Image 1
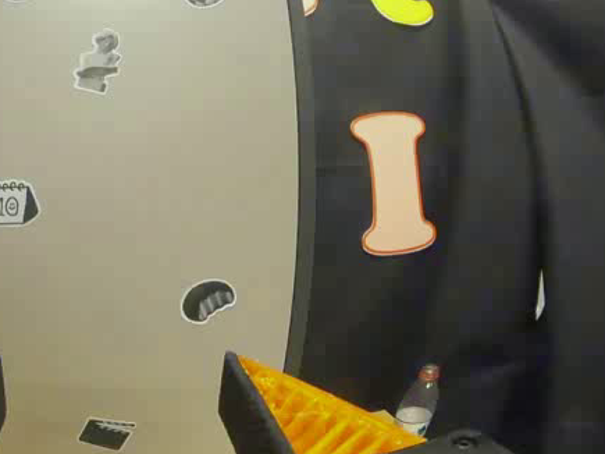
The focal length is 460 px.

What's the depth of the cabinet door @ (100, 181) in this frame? 0.340 m.
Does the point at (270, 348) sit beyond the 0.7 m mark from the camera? No.
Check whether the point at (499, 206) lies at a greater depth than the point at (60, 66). Yes.
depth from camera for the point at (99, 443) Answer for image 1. 0.371 m.
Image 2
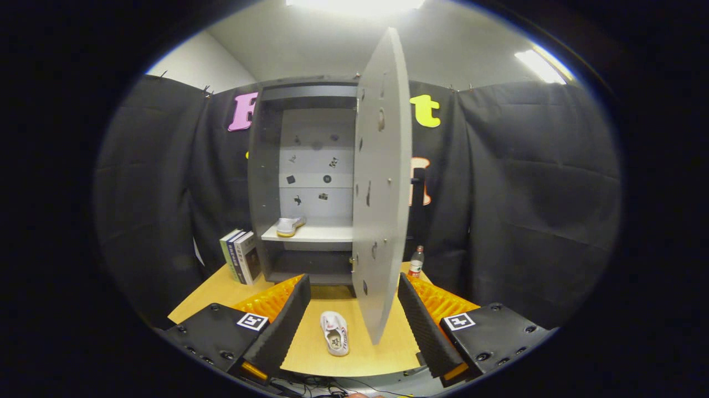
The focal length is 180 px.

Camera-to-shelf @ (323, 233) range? 0.208 m.
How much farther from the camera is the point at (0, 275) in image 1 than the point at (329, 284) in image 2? 0.115 m.
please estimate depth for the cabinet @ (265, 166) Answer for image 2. 0.199 m.
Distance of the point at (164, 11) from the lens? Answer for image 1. 0.343 m.
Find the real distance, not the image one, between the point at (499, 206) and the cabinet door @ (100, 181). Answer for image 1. 0.825 m.
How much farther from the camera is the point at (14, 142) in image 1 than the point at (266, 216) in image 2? 0.104 m.
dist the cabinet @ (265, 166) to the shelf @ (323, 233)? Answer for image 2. 0.119 m.
